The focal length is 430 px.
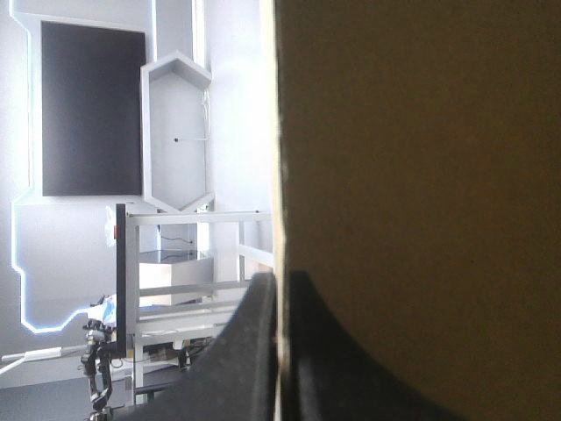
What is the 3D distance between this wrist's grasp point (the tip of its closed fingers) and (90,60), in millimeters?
3491

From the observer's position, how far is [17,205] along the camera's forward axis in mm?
3262

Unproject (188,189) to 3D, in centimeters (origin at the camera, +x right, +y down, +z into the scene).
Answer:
(-76.5, 0.9, 372.8)

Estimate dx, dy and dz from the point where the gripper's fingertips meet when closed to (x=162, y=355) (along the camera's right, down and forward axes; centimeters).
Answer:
(-81.5, 115.7, 298.7)

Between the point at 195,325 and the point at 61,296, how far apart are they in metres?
1.18

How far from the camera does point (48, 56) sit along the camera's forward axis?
10.206 feet

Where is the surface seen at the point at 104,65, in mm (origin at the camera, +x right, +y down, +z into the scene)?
(-1268, -911, 3217)

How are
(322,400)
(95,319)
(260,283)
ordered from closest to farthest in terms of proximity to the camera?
1. (322,400)
2. (260,283)
3. (95,319)

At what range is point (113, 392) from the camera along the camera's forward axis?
3027 millimetres

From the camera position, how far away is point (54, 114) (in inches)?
124.99

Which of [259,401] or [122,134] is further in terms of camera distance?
[122,134]

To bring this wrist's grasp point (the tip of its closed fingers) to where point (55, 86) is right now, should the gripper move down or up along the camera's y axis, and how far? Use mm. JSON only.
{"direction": "up", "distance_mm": 770}

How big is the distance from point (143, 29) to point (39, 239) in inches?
70.04

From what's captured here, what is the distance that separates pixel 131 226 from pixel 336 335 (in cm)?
298.3

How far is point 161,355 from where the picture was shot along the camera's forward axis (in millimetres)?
3106

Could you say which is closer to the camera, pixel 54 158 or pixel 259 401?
pixel 259 401

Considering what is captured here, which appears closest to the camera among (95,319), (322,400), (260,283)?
(322,400)

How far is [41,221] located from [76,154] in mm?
587

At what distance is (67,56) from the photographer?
314.3cm

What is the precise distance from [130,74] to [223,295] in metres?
1.89

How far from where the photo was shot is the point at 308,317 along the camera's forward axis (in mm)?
90

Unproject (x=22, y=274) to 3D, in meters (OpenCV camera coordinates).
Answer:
(-1.935, 0.655, 3.331)

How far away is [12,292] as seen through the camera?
3.35m

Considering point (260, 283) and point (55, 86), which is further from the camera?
point (55, 86)

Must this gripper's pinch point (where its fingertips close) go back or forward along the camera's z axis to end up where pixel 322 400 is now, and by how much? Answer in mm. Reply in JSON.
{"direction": "back", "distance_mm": 58}

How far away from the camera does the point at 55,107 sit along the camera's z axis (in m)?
3.17

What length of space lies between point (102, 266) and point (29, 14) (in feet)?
6.26
